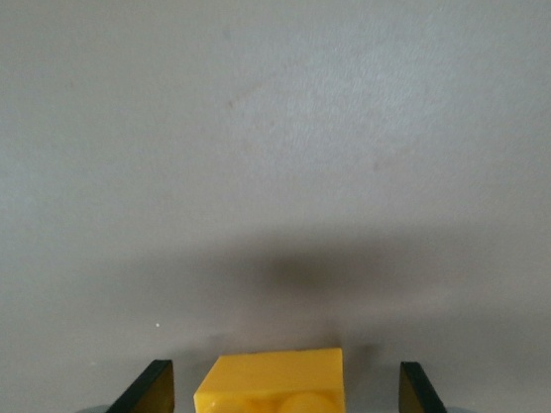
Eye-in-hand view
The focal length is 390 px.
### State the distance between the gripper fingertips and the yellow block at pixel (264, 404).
1.7 cm

